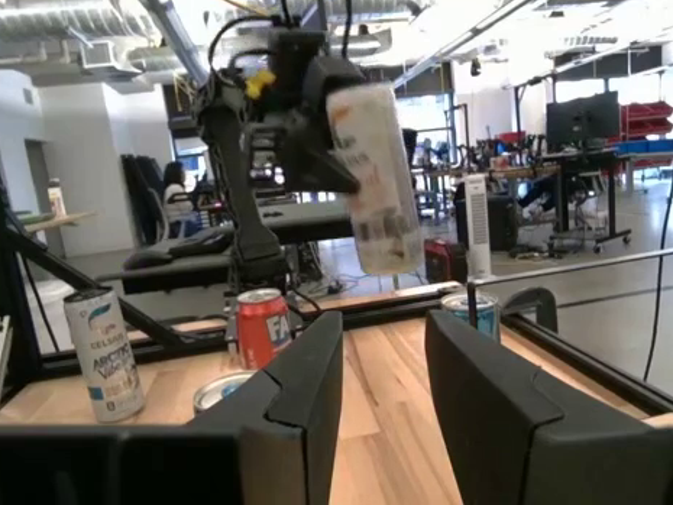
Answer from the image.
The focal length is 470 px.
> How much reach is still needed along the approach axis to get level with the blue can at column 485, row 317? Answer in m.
0.275 m
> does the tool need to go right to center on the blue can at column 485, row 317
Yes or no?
yes
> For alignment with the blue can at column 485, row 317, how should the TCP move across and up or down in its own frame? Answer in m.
right by 0.114 m; down by 0.150 m
